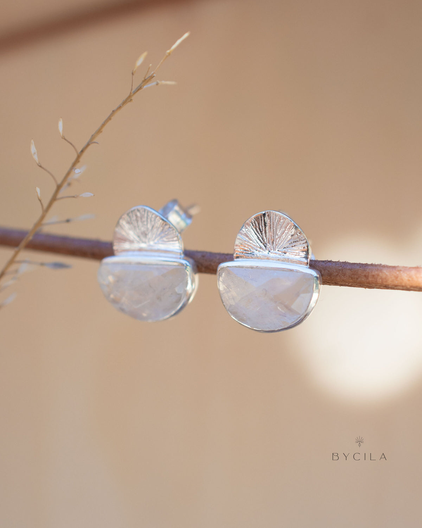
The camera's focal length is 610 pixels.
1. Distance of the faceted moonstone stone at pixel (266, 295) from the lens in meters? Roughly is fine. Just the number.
0.07
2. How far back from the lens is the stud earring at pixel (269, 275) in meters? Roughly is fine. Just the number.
0.07
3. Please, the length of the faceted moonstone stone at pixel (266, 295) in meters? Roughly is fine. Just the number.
0.01
